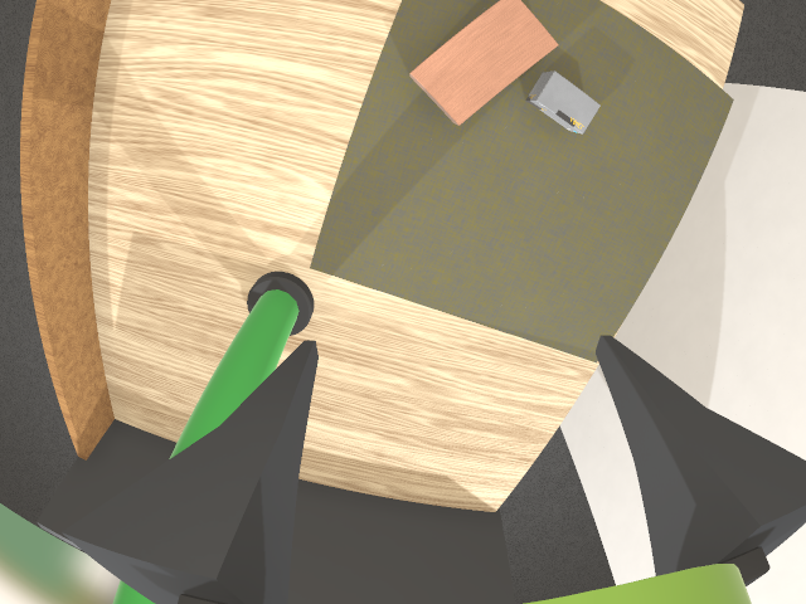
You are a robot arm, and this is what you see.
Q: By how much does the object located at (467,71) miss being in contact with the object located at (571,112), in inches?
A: 0.8 inches
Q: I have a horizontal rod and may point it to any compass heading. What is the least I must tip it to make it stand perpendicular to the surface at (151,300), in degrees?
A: 90 deg
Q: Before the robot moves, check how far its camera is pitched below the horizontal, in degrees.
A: 62 deg
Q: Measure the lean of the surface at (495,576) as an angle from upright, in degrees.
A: 0 deg
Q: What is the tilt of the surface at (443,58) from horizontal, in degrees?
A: 0 deg
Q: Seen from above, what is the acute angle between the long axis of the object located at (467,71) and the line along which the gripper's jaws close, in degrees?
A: 42 deg
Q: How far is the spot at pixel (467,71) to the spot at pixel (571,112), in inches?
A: 4.8 inches
